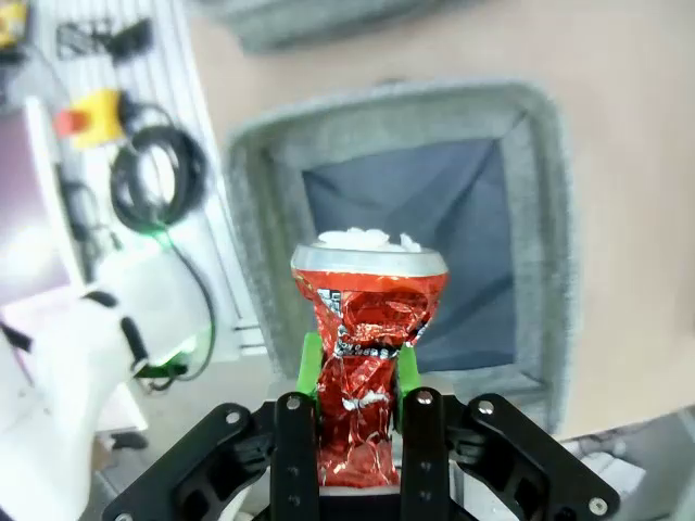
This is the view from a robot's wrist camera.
Of the basket seen at (538, 217) and the red can seen at (368, 327), the shallower in depth is the red can.
The depth at point (179, 14) is 42.7 cm.
Looking through the camera, point (187, 452) is about 8.9 cm away.
Point (485, 269) lies at roughly 31.4 cm from the camera.
The depth of point (381, 225) is 32.2 cm.
Looking through the camera, point (262, 351) is about 56.9 cm away.
